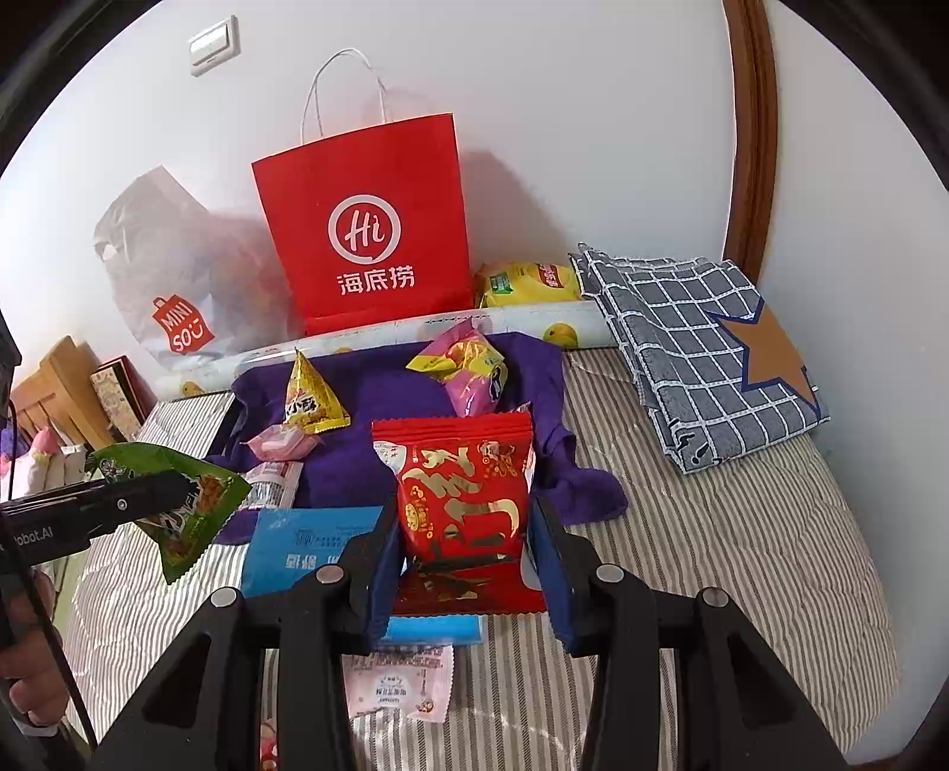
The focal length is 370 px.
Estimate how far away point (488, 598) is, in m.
0.103
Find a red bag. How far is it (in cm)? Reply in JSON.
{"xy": [363, 210], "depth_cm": 33.8}
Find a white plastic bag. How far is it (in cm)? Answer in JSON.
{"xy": [193, 293], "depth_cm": 33.7}
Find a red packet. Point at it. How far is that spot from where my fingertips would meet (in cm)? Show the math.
Where the fingertips would meet: pixel (471, 513), depth ~ 12.9 cm
Red packet: pixel (462, 472), depth ~ 11.0 cm
Forward = object depth - fingertip depth = 11.0 - 12.9 = -1.9 cm
Right of the fingertips ~ -0.3 cm
Down from the fingertips ~ -1.9 cm
Straight-line distance = sqrt(forward**2 + right**2 + down**2) = sqrt((-1.9)**2 + (-0.3)**2 + (-1.9)**2) = 2.7 cm
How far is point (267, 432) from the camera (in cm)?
29.6
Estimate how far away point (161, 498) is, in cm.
12.5
